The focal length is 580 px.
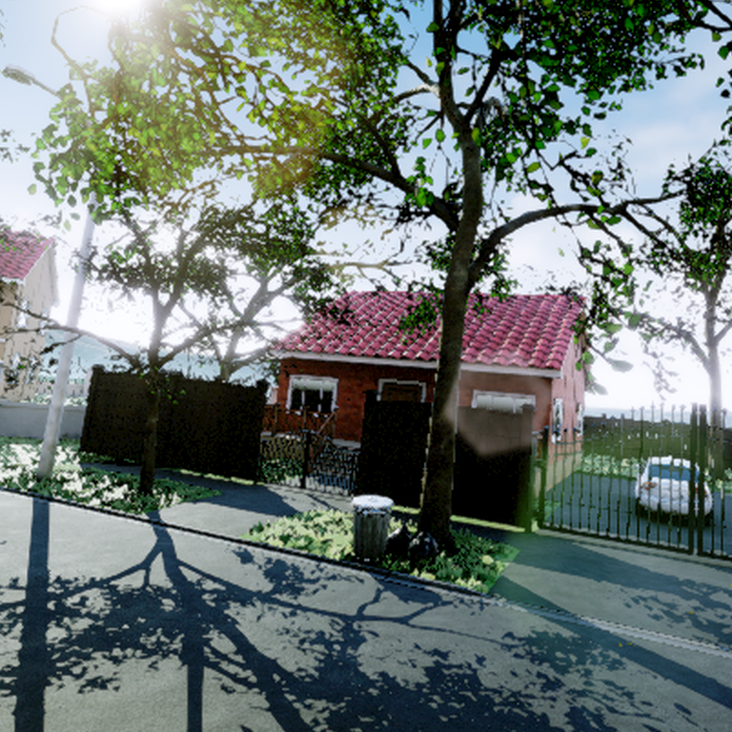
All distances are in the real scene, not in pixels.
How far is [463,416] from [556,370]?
5336mm

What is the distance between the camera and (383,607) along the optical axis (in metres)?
7.89

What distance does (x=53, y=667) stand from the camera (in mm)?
5835

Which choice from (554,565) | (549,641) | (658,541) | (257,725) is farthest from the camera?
(658,541)

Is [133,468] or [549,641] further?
[133,468]

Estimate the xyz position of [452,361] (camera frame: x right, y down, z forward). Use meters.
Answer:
(1.66, -0.12, 10.76)

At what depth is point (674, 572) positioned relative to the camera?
1011 centimetres

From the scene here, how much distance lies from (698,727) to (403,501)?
338 inches

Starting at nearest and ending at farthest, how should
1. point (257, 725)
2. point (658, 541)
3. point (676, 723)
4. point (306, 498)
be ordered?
point (257, 725) < point (676, 723) < point (658, 541) < point (306, 498)

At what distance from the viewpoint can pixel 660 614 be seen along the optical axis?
8219 millimetres

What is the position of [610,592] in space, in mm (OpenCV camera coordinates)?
(3780, 3425, 8945)

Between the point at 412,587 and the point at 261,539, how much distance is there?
3.17 metres

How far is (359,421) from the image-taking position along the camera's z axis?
20.6 metres

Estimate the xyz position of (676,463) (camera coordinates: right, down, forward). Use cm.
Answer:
(821, 253, 1493)

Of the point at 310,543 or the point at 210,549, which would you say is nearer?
the point at 210,549

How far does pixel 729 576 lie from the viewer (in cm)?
1013

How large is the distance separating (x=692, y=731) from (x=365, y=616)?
3674 millimetres

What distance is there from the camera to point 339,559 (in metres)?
9.77

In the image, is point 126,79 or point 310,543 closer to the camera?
point 126,79

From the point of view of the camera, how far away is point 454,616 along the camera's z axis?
773 cm

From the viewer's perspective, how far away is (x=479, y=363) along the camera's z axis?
60.6 ft

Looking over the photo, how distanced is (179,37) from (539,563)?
31.2ft

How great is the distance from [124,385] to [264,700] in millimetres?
14025
